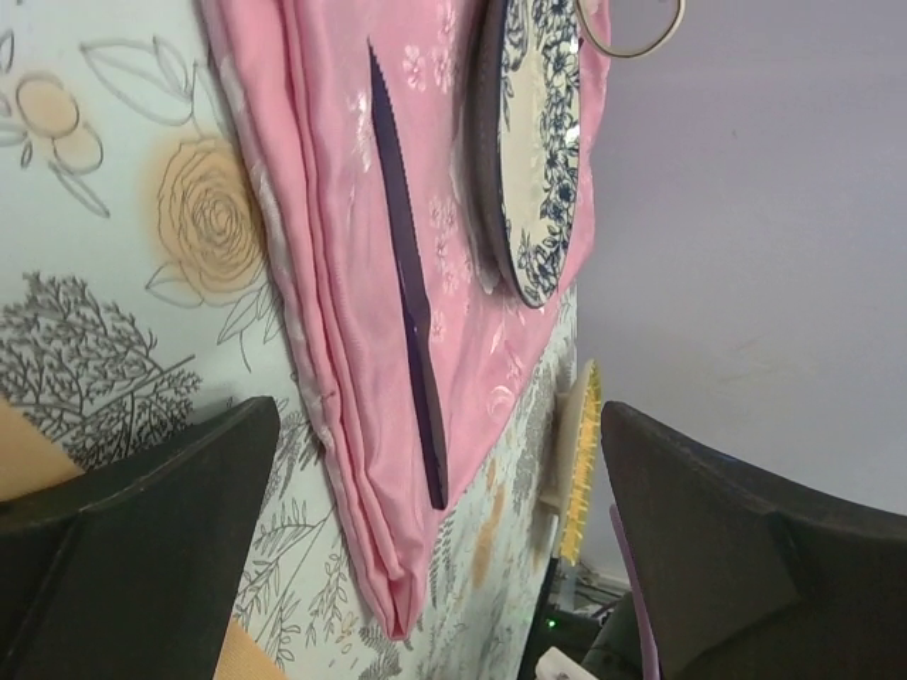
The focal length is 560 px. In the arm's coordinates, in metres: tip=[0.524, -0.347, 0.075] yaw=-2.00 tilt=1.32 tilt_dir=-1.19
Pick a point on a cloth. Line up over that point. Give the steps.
Cloth: at (291, 57)
Going straight down, the gripper lands at: (285, 398)
Offset right in the picture ≈ -0.013 m
Offset up in the picture ≈ 0.092 m
Picture right, in the arm's axes = (cos(yaw), sin(yaw)) = (cos(-2.00), sin(-2.00)) = (-0.416, -0.909)
Picture up, in the arm's axes = (-sin(yaw), cos(yaw)) = (0.909, -0.416)
Move = offset right * picture right + offset up * picture up = -0.013 * (-0.416, -0.909) + 0.092 * (0.909, -0.416) = (0.089, -0.026) m
Goal = tip + move = (0.524, -0.347) + (0.089, -0.026) = (0.613, -0.373) m
Length of the move = sqrt(0.089^2 + (-0.026)^2) = 0.093 m
Already lined up (within 0.02 m)? 0.093 >= 0.02, so no
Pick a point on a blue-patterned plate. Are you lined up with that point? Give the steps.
Blue-patterned plate: at (525, 106)
Going straight down, the gripper lands at: (285, 398)
Offset right in the picture ≈ 0.215 m
Offset up in the picture ≈ 0.146 m
Picture right, in the arm's axes = (cos(yaw), sin(yaw)) = (cos(-2.00), sin(-2.00)) = (-0.416, -0.909)
Picture up, in the arm's axes = (-sin(yaw), cos(yaw)) = (0.909, -0.416)
Move = offset right * picture right + offset up * picture up = 0.215 * (-0.416, -0.909) + 0.146 * (0.909, -0.416) = (0.043, -0.256) m
Goal = tip + move = (0.524, -0.347) + (0.043, -0.256) = (0.567, -0.603) m
Length of the move = sqrt(0.043^2 + (-0.256)^2) = 0.260 m
Lined up (within 0.02 m)? 0.260 >= 0.02, so no
